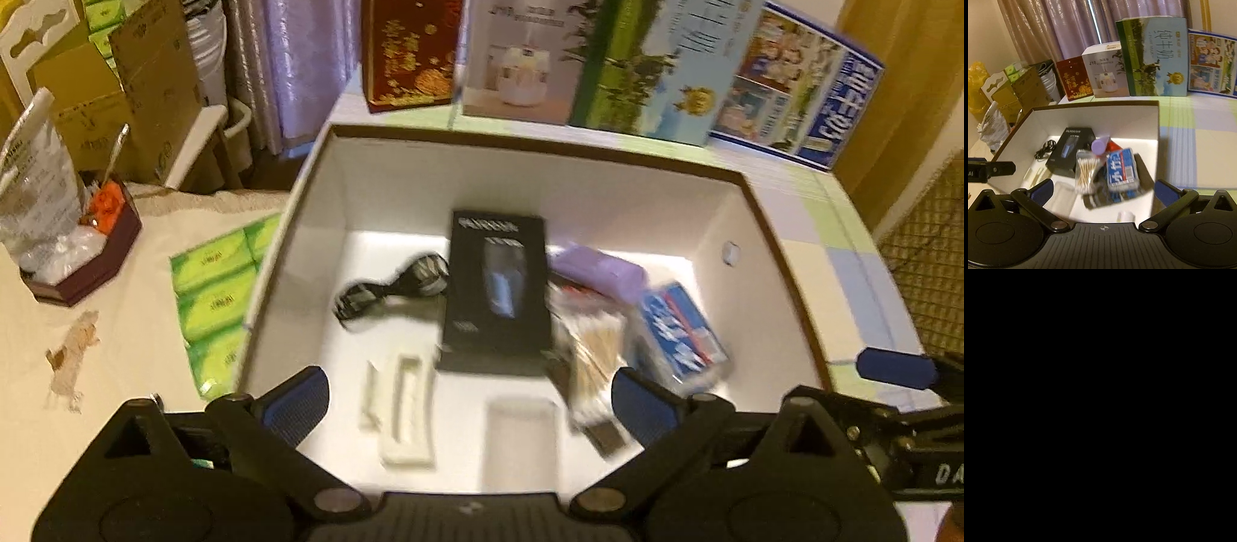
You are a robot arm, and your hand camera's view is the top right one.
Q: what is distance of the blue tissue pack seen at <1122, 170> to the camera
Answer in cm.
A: about 27.4 cm
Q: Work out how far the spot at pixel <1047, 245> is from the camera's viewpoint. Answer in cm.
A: about 4.2 cm
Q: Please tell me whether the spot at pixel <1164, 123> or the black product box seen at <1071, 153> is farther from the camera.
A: the spot at pixel <1164, 123>
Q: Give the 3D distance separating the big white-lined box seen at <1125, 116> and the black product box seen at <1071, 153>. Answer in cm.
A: about 14.6 cm
